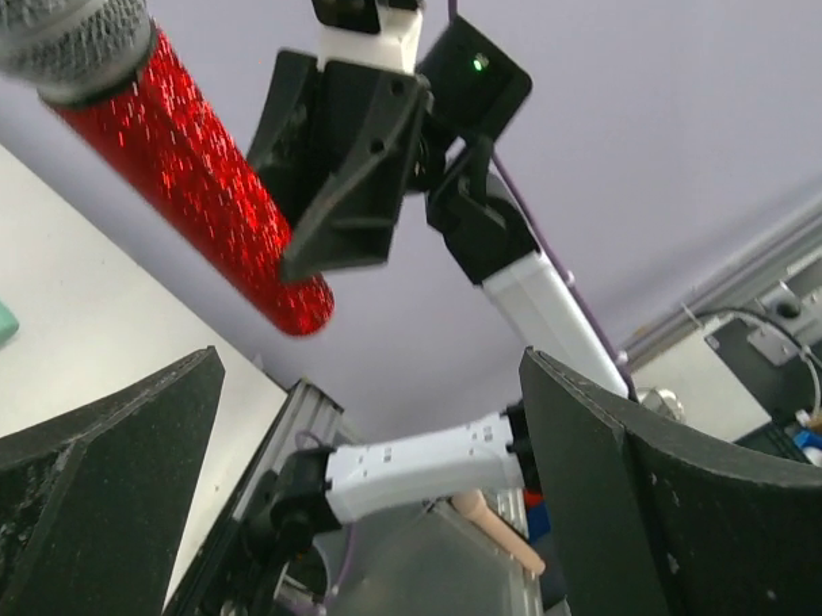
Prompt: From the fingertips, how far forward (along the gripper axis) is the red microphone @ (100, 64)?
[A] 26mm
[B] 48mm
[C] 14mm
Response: B

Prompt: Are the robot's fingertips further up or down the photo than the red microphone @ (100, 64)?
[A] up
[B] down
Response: B

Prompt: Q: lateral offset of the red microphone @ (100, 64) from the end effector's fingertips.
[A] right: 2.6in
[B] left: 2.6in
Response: B

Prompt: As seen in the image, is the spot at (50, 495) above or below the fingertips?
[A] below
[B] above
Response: A

